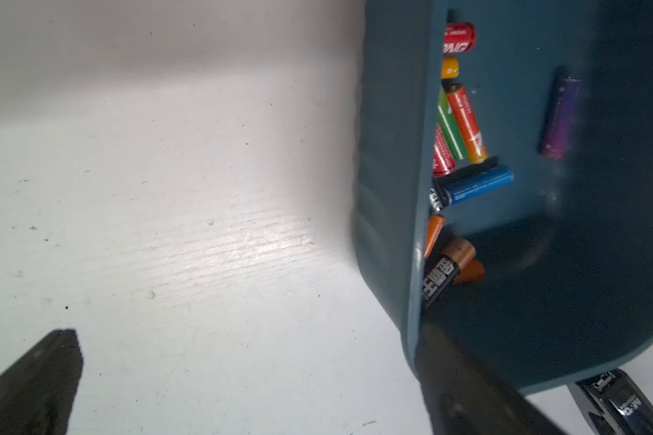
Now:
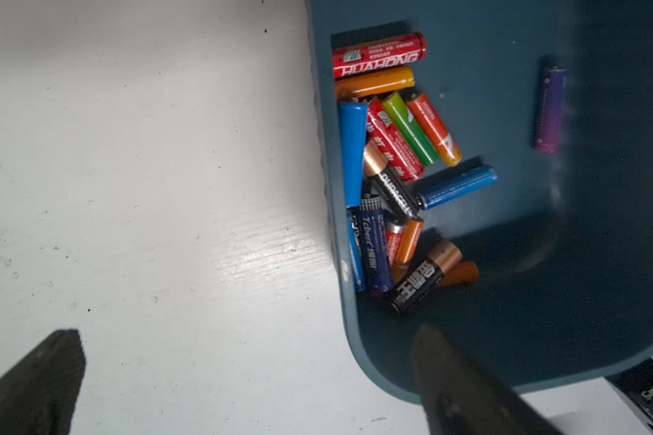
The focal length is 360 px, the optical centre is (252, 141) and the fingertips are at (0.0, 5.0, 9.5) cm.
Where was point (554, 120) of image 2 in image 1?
[563, 127]
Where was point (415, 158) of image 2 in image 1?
[449, 151]
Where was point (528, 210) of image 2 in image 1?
[528, 213]
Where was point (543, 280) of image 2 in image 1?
[536, 282]
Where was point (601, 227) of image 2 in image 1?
[594, 232]
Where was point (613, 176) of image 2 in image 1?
[612, 184]
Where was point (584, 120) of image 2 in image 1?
[586, 130]
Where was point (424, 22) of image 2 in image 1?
[471, 15]
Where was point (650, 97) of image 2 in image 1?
out of view
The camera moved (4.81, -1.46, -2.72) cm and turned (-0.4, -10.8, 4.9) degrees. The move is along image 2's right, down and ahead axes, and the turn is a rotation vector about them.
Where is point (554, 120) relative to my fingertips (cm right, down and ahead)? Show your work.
Same point in image 1: (563, 127)
Lens distortion: small
Without the rotation = (563, 127) rotated by (0.4, 10.8, -4.9) degrees = (704, 85)
Parallax in x = 704 − 554 = 150 px
Pixels from centre = 704 − 252 = 452 px
Depth = (focal length × move right − pixels from centre × move ahead) / parallax = (360 × 4.81 − 452 × (-2.72)) / 150 = (1731.6 − (-1229.44)) / 150 = 2961.04 / 150 = 19.7 cm
Right of the camera = (x − centre x) × depth / focal length = (554 − 252) × 19.7 / 360 = 16.5 cm
Down from the camera = (y − centre y) × depth / focal length = (120 − 141) × 19.7 / 360 = -1.1 cm
From the fingertips = (right, down, depth) − fingertips = (16.5, -1.1, 19.7) − (0.0, 5.0, 9.5) = (16.5, -6.1, 10.2) cm
Between the fingers? no
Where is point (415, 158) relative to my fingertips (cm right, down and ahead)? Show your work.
Same point in image 1: (449, 151)
Lens distortion: small
Without the rotation = (449, 151) rotated by (0.4, 10.8, -4.9) degrees = (549, 127)
Parallax in x = 549 − 415 = 134 px
Pixels from centre = 549 − 252 = 297 px
Depth = (focal length × move right − pixels from centre × move ahead) / parallax = (360 × 4.81 − 297 × (-2.72)) / 134 = (1731.6 − (-807.84)) / 134 = 2539.44 / 134 = 19.0 cm
Right of the camera = (x − centre x) × depth / focal length = (415 − 252) × 19.0 / 360 = 8.6 cm
Down from the camera = (y − centre y) × depth / focal length = (158 − 141) × 19.0 / 360 = 0.9 cm
From the fingertips = (right, down, depth) − fingertips = (8.6, 0.9, 19.0) − (0.0, 5.0, 9.5) = (8.6, -4.1, 9.5) cm
Between the fingers? no
